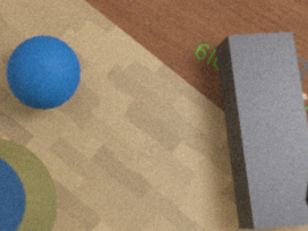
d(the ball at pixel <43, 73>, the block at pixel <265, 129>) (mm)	122
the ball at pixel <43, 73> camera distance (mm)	273
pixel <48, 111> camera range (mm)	309
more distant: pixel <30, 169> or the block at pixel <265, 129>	block at pixel <265, 129>
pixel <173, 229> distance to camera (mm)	310
